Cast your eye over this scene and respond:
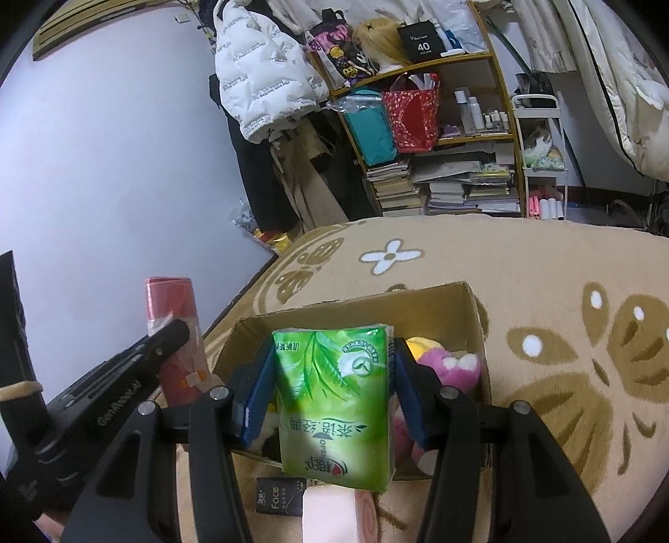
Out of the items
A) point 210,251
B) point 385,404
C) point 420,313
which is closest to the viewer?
point 385,404

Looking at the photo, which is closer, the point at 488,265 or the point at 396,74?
the point at 488,265

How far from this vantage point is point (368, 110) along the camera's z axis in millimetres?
820

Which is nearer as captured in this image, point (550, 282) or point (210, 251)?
point (550, 282)

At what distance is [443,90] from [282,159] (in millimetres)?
761

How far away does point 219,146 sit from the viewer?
109.1 cm

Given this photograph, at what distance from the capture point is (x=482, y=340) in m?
0.144

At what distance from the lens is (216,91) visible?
787 millimetres

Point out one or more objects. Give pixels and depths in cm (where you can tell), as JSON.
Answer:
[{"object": "pale pink soft roll", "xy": [339, 514]}, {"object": "green tissue pack", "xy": [335, 401], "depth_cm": 9.0}, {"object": "tan patterned carpet", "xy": [565, 293]}, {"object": "box", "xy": [347, 318], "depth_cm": 23.7}, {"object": "pink plush toy", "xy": [450, 368], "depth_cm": 16.5}]

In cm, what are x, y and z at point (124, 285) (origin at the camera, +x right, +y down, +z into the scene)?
(-91.6, 3.6, 85.3)

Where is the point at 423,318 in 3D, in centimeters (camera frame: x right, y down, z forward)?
(8.0, 3.7, 21.9)

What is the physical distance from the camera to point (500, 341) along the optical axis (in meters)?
0.238

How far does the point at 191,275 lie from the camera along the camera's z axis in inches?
43.49

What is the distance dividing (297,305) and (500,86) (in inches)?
38.63

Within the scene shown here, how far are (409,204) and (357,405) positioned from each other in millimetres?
1118

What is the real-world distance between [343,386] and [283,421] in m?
0.032

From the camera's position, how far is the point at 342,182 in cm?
115.9

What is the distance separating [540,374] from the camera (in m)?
0.186
